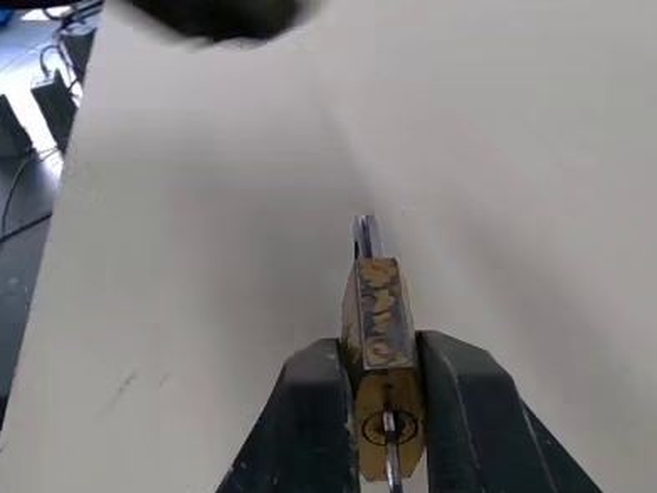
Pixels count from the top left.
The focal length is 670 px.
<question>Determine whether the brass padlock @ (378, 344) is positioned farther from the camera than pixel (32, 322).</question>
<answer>No</answer>
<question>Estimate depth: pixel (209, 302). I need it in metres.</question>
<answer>0.238 metres</answer>
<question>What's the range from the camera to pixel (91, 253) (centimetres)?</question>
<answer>26.9 centimetres</answer>
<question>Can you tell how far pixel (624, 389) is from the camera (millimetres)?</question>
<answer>188 millimetres</answer>
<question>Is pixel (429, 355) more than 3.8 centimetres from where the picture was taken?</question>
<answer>Yes</answer>
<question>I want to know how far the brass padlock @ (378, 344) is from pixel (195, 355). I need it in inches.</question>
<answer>5.6 inches</answer>
